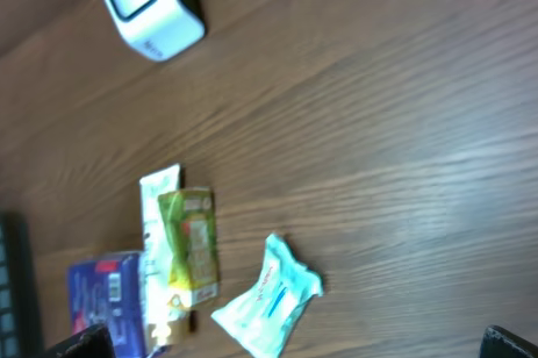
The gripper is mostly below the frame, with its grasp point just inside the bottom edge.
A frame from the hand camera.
(1) Give the straight-line distance between the purple pack @ (102, 278) and the tool tip. In millimeters, please.
Solution: Roughly 444 mm
